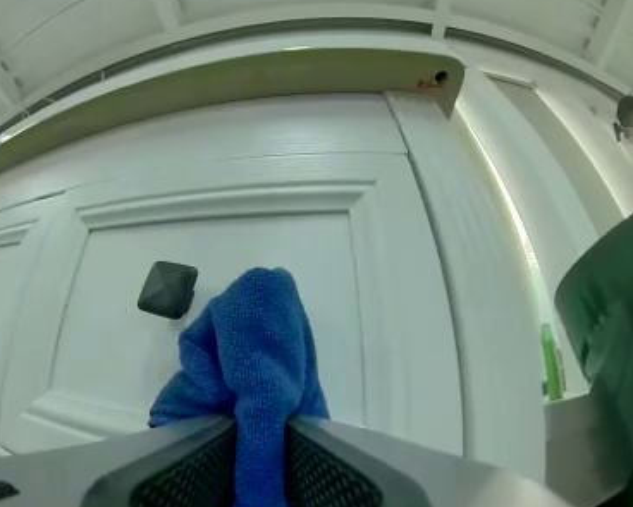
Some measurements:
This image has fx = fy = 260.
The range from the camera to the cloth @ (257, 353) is 9.7 cm.
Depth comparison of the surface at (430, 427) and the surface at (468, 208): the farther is the surface at (468, 208).
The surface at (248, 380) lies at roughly 9.2 cm from the camera.
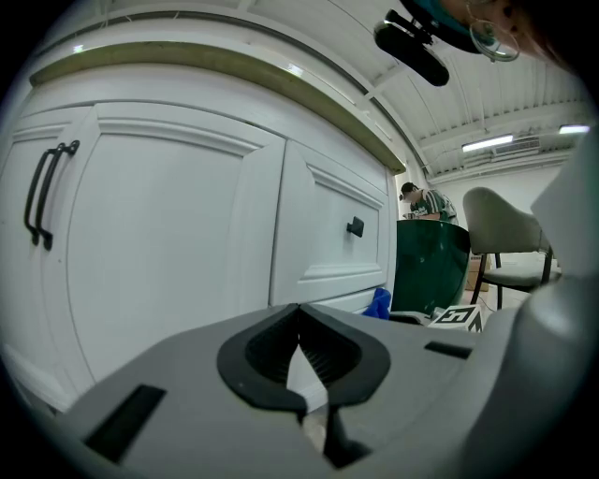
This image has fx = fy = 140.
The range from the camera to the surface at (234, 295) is 13.6 cm.
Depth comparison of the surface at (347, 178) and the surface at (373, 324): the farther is the surface at (347, 178).
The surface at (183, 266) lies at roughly 11.4 cm from the camera.
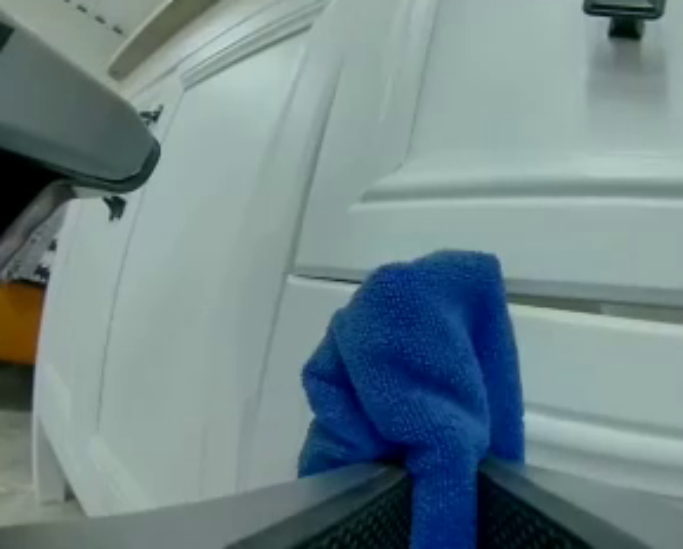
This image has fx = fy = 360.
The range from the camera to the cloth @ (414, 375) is 9.8 cm.
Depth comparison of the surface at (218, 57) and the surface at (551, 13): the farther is the surface at (218, 57).
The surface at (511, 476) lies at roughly 8.0 cm from the camera.
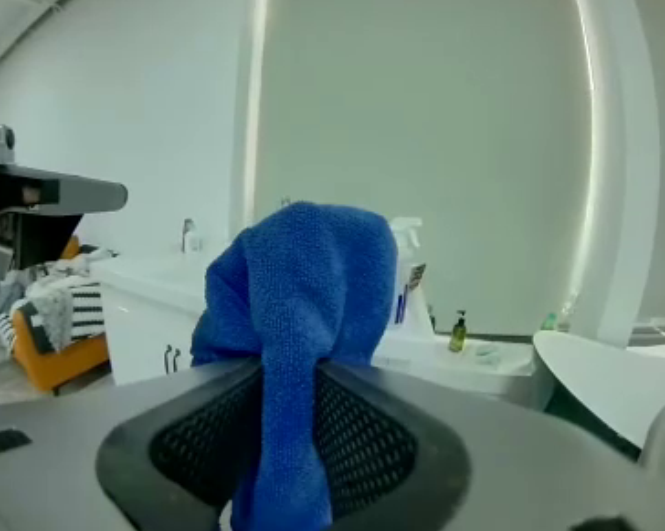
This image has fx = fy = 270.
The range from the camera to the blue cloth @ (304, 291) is 10.0 cm.
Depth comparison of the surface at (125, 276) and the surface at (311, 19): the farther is the surface at (311, 19).
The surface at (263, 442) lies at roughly 9.8 cm from the camera.
